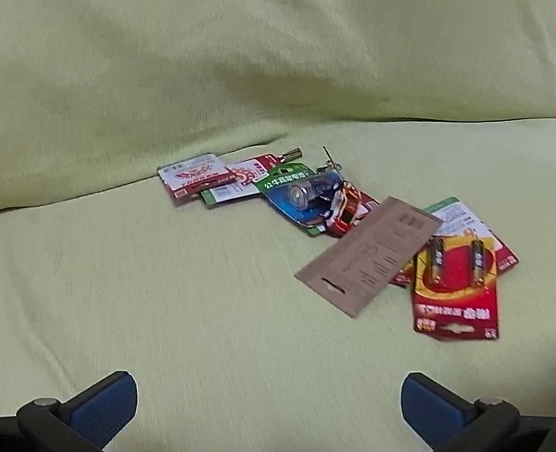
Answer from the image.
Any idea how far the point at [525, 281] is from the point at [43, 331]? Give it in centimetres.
44.9 centimetres

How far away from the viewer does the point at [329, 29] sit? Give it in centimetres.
50.2 centimetres

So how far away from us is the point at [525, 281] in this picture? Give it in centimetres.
34.2 centimetres

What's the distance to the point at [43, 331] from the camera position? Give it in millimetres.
318 millimetres

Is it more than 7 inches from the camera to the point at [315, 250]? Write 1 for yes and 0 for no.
1

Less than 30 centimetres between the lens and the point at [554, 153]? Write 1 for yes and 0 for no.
0

